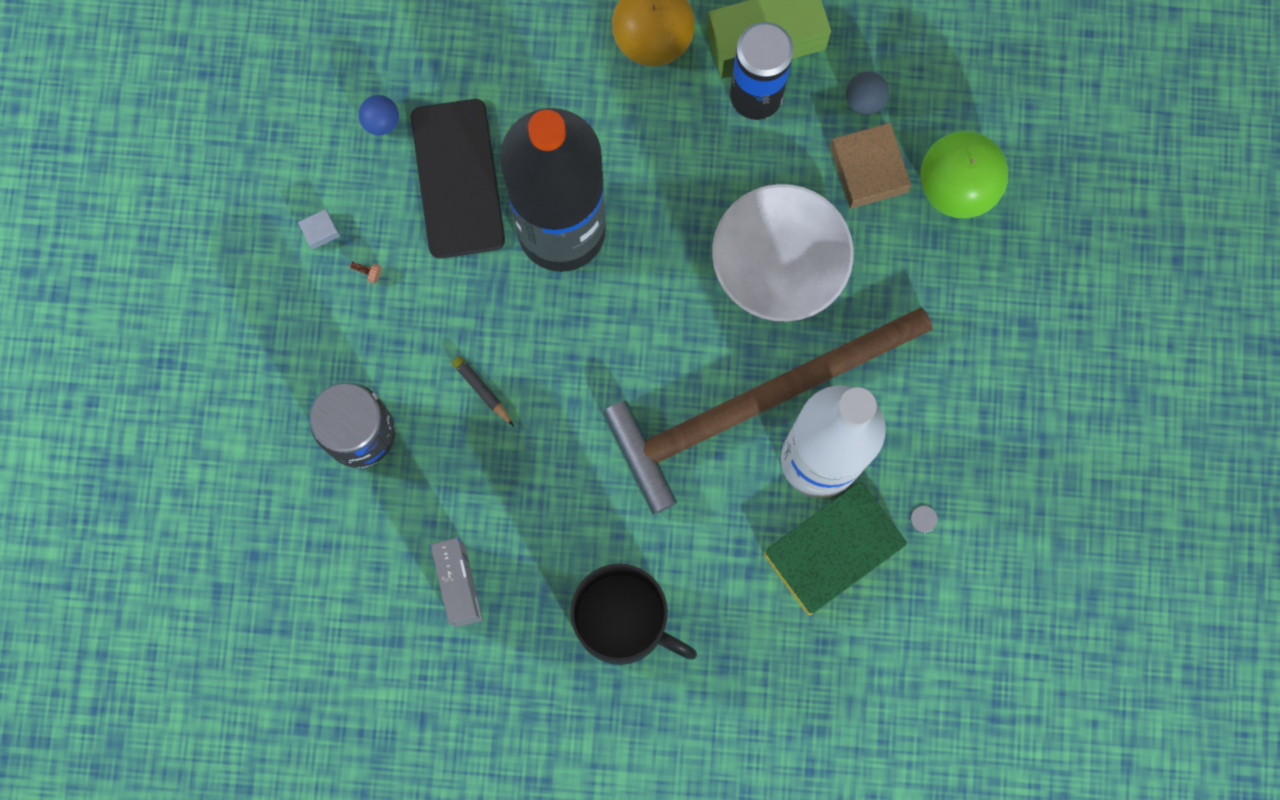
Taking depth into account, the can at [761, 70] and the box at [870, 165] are 0.5 feet apart.
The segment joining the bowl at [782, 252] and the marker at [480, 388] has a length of 1.1 feet.
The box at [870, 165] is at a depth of 5.8 feet.
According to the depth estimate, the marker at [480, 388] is 5.7 feet from the camera.
